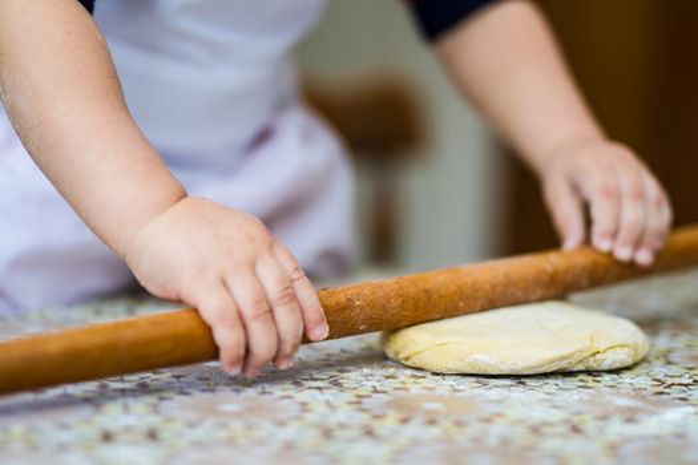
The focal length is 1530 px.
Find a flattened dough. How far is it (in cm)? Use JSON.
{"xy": [521, 340], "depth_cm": 73.3}
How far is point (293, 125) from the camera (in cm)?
105.8
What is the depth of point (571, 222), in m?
0.918
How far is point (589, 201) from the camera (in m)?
0.913
